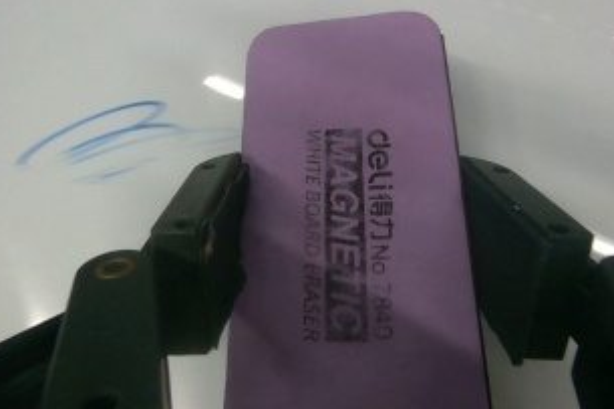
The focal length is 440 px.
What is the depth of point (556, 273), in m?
0.07
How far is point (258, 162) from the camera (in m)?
0.09
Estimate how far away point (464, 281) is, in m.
0.08
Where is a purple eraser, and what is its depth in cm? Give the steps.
Location: (355, 329)
Edge pixels: (248, 210), (462, 210)
Apparent span = 462 - 248 = 214 px
Physical span ~ 4.2 cm
Distance = focal length * physical span / apparent span = 440 * 4.2 / 214 = 8.6 cm
